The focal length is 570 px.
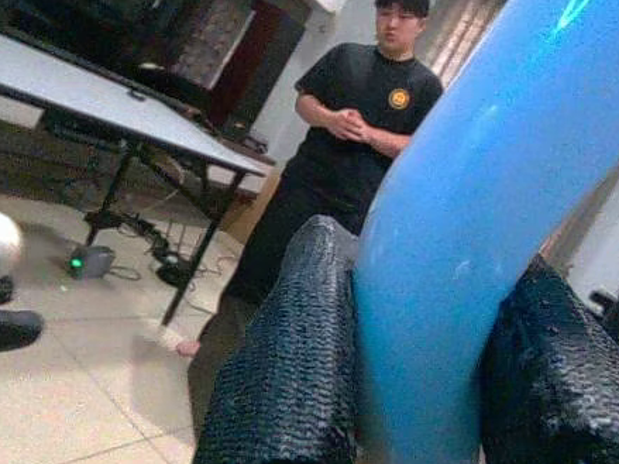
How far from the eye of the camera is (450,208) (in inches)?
2.84

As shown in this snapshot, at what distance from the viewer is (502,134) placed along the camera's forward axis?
0.07m

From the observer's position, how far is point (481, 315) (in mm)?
74

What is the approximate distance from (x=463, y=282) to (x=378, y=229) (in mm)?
15

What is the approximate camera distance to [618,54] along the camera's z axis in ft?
0.21

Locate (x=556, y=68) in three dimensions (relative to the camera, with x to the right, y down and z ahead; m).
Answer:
(0.030, -0.020, 0.067)

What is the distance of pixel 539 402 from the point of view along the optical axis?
6.0 centimetres

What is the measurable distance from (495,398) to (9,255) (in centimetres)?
24.6

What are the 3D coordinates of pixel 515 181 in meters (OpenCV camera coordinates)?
(0.026, -0.006, 0.070)

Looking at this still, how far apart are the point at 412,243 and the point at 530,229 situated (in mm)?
15

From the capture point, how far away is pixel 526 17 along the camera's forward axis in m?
0.07

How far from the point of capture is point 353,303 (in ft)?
0.27

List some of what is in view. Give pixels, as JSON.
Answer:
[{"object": "person", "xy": [351, 155]}]

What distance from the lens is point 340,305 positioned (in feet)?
0.26

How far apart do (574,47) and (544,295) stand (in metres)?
0.03
